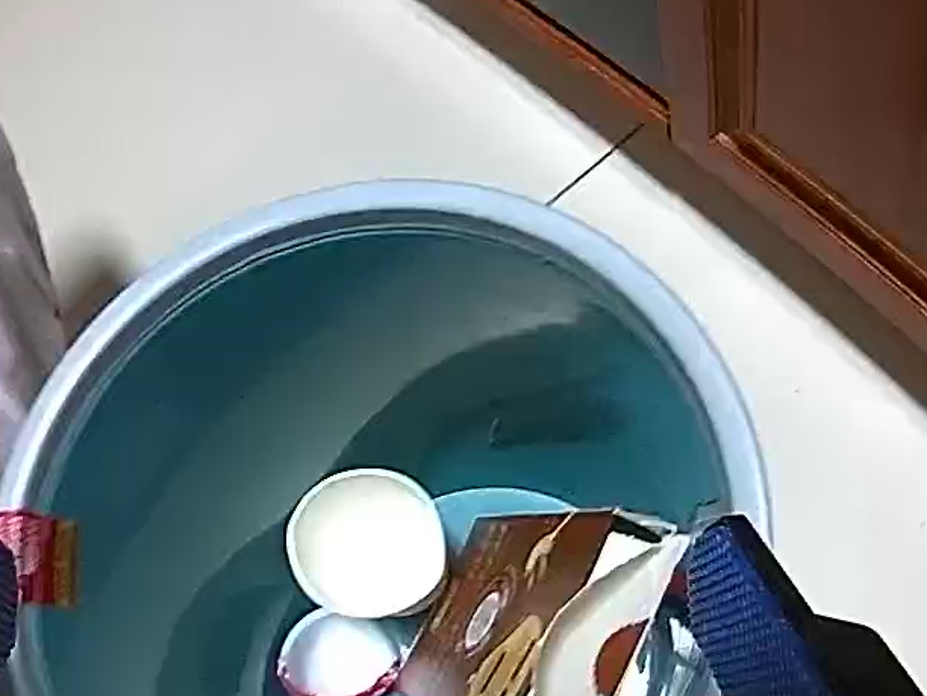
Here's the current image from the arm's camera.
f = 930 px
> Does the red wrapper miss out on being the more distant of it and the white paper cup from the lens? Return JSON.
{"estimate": "yes"}
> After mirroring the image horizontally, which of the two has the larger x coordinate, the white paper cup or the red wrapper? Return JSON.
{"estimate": "the red wrapper"}
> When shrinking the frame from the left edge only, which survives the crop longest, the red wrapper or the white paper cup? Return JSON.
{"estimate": "the white paper cup"}
